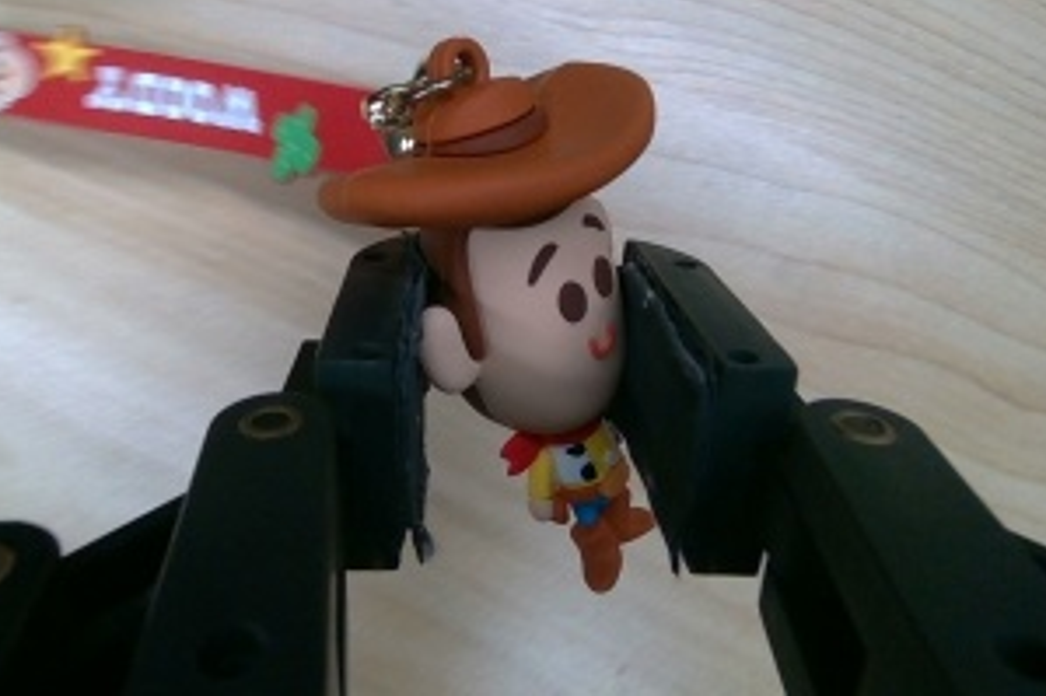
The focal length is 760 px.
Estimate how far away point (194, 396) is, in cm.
16.3
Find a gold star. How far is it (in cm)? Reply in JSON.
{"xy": [68, 54], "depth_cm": 14.6}
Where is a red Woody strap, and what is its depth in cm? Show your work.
Pixel: (113, 92)
Opposite edges: (158, 138), (175, 56)
Apparent span = √((175 - 158)² + (138 - 56)²) = 84 px
Actual span ≈ 1.7 cm
Depth = focal length × actual span / apparent span = 760 × 1.7 / 84 = 15.4 cm
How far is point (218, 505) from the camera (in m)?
0.061
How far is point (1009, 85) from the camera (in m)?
0.175
